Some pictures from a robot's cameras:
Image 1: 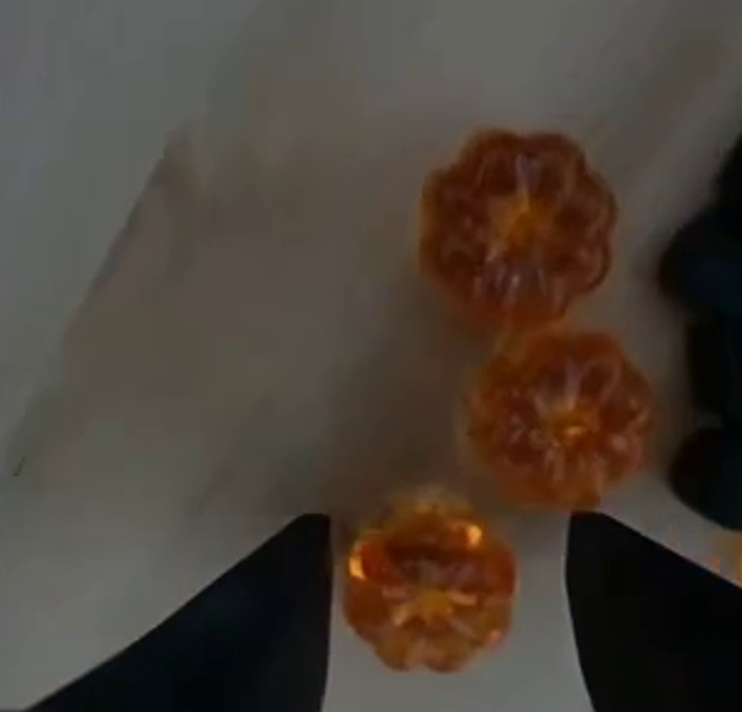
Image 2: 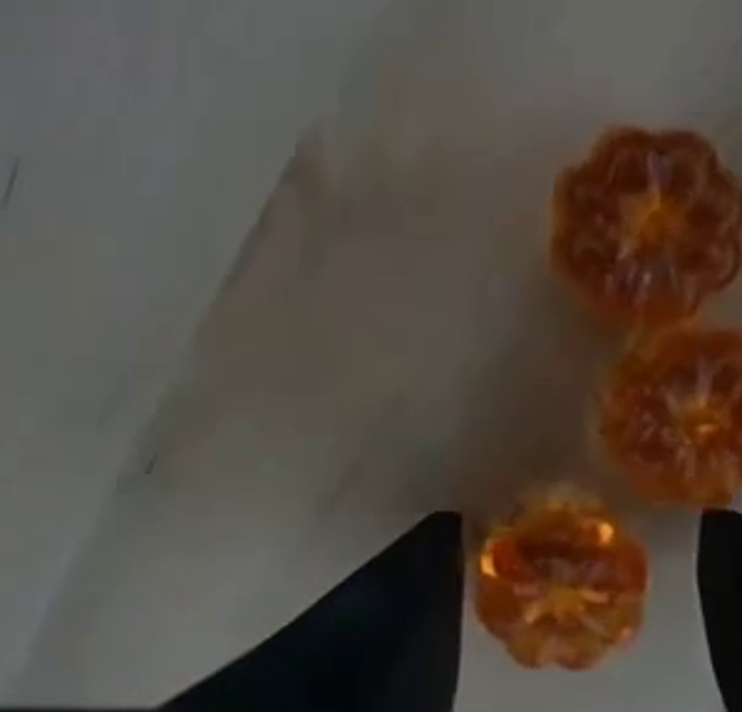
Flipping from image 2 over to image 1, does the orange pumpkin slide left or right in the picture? Left
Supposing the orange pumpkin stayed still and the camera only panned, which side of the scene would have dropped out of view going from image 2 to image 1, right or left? Left
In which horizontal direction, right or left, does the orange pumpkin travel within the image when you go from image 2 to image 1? Left
